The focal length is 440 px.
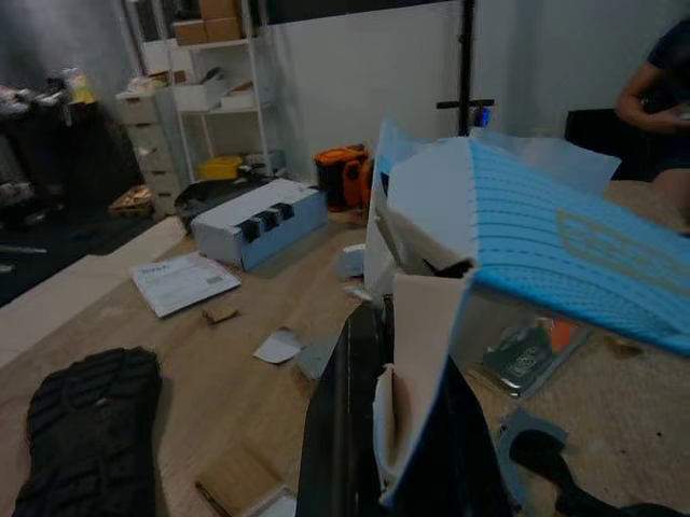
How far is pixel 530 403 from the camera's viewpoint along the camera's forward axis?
1.064ft

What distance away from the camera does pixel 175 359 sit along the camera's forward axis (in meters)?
0.413

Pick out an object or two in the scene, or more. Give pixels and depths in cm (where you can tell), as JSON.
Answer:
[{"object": "person", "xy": [659, 65]}, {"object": "packet", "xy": [539, 248], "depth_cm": 5.7}]

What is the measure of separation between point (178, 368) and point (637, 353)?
401 millimetres

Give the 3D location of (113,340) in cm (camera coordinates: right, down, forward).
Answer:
(-24.1, 8.8, 44.8)

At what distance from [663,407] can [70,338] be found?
0.542 m

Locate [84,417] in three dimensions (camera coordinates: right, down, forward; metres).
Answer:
(-0.197, 0.122, 0.325)

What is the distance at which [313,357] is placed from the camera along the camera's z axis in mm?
377

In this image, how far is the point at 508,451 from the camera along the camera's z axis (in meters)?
0.271

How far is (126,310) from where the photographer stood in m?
0.496

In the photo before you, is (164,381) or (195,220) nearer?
(164,381)

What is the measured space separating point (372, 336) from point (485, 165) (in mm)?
38

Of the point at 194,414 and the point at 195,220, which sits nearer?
the point at 194,414

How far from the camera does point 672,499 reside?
0.254m

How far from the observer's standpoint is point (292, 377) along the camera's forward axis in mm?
374

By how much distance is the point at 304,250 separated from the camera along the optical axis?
59.0 cm

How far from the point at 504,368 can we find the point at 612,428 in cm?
8.1

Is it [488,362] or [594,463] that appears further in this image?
[488,362]
